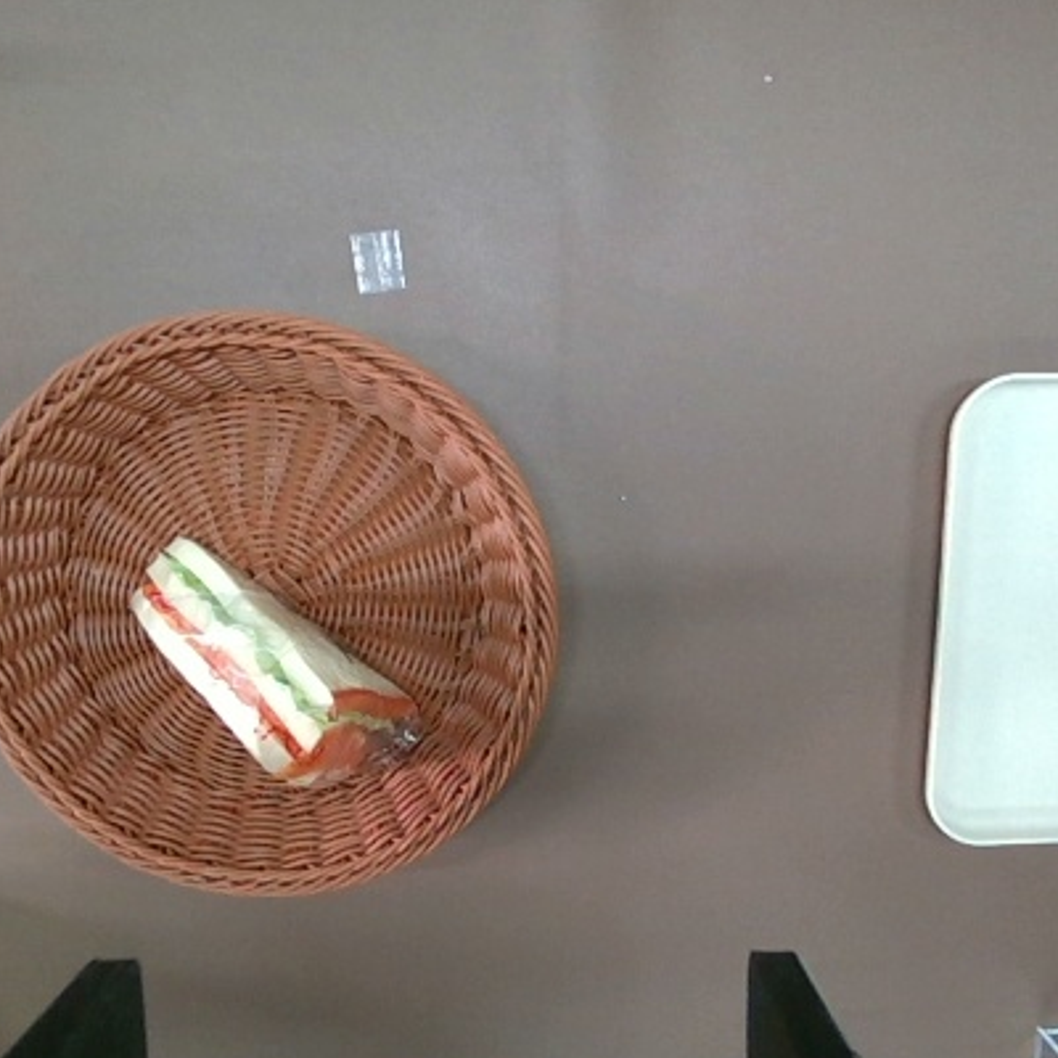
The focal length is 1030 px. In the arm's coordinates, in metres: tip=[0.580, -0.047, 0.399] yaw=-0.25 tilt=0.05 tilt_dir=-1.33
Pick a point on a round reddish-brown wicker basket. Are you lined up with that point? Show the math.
Round reddish-brown wicker basket: at (59, 474)
Spot straight below the gripper: (470, 543)
Offset right in the image ≈ -0.204 m
Offset up in the image ≈ 0.039 m
Image right, in the arm's axes = (cos(yaw), sin(yaw)) = (cos(-0.25), sin(-0.25)) = (0.969, -0.247)
Image up, in the arm's axes = (-sin(yaw), cos(yaw)) = (0.247, 0.969)
Move = offset right × image right + offset up × image up = -0.204 × (0.969, -0.247) + 0.039 × (0.247, 0.969) = (-0.188, 0.088) m
Goal = tip + move = (0.580, -0.047) + (-0.188, 0.088) = (0.392, 0.041) m
Length of the move = √((-0.188)² + 0.088²) = 0.208 m
Lined up (within 0.02 m)? 0.208 ≥ 0.02, so no
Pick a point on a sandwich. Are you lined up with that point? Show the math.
Sandwich: at (273, 673)
Spot straight below the gripper: (470, 543)
Offset right in the image ≈ -0.087 m
Offset up in the image ≈ -0.043 m
Image right, in the arm's axes = (cos(yaw), sin(yaw)) = (cos(-0.25), sin(-0.25)) = (0.969, -0.247)
Image up, in the arm's axes = (-sin(yaw), cos(yaw)) = (0.247, 0.969)
Move = offset right × image right + offset up × image up = -0.087 × (0.969, -0.247) + (-0.043) × (0.247, 0.969) = (-0.095, -0.020) m
Goal = tip + move = (0.580, -0.047) + (-0.095, -0.020) = (0.485, -0.067) m
Length of the move = √((-0.095)² + (-0.020)²) = 0.097 m
Lined up (within 0.02 m)? 0.097 ≥ 0.02, so no
